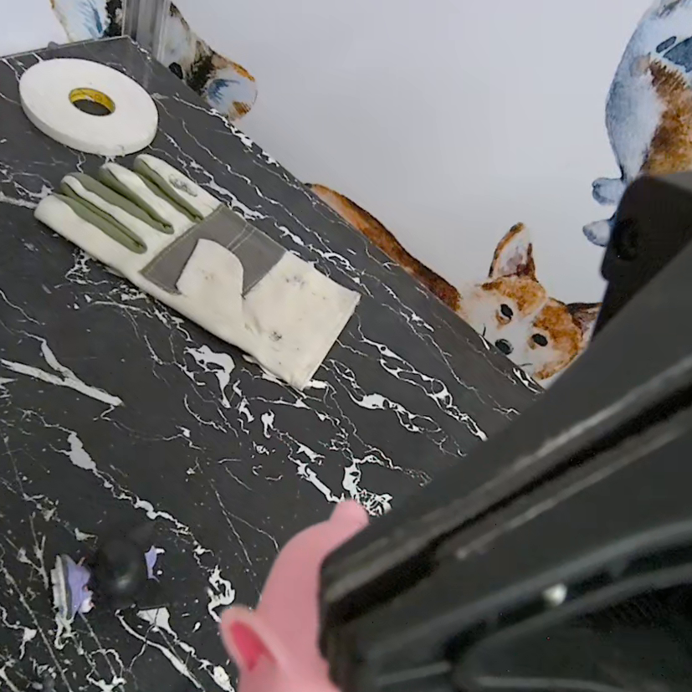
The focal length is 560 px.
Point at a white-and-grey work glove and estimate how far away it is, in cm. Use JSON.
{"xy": [140, 217], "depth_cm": 48.3}
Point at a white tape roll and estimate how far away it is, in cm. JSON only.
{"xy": [63, 81], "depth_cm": 53.3}
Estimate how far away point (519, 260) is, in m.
0.596
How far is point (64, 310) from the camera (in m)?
0.418
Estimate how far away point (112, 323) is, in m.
0.427
